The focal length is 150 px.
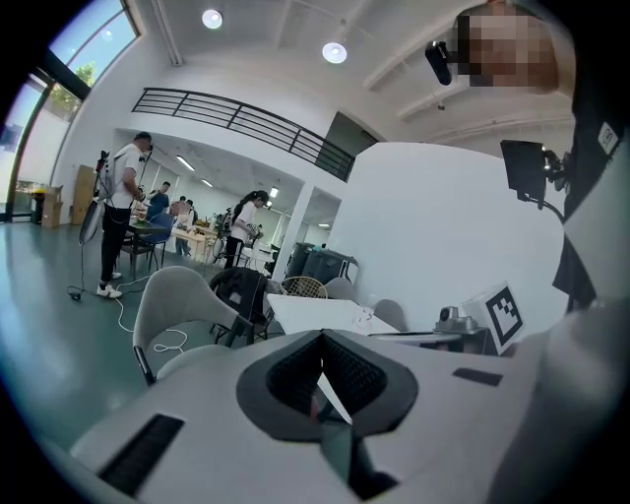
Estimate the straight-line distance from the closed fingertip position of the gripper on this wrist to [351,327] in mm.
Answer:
701

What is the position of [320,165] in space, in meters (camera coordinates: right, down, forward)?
(0.055, -2.237, 3.417)

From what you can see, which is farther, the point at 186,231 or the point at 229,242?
the point at 186,231

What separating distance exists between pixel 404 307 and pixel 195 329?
2.049 m

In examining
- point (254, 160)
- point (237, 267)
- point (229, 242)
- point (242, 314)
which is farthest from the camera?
point (254, 160)

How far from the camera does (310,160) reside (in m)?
3.256

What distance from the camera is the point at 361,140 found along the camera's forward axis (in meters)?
3.980

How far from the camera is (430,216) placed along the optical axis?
135.8 cm

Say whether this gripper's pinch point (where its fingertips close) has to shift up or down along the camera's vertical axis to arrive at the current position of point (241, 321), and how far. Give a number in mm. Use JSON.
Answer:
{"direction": "down", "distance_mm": 283}

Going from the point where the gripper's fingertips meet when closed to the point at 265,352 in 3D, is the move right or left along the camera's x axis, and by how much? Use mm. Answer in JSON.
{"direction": "left", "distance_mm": 37}

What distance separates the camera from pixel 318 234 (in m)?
6.845

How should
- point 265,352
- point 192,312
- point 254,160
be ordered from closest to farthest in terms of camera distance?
1. point 265,352
2. point 192,312
3. point 254,160

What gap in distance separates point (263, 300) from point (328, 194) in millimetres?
3054

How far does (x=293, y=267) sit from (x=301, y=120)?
3635mm

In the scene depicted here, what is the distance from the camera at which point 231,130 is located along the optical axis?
2384mm

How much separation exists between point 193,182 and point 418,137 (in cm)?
857.9

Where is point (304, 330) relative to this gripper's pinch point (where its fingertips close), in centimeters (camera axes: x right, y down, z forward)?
(-6.3, 25.8, 45.3)

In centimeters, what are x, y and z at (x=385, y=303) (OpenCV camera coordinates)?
(69.1, 51.2, 140.7)

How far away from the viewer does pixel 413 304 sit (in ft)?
4.186

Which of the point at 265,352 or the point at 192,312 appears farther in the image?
the point at 192,312

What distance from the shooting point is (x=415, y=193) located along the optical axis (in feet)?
5.251

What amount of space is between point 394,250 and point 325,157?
3048mm

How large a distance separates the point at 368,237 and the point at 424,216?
0.914 meters

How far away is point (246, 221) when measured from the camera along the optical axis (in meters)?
1.680

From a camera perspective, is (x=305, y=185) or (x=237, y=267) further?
(x=305, y=185)

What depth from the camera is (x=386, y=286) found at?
64.86 inches

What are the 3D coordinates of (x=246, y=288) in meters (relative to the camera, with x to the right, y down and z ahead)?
(-0.594, 0.290, 1.141)
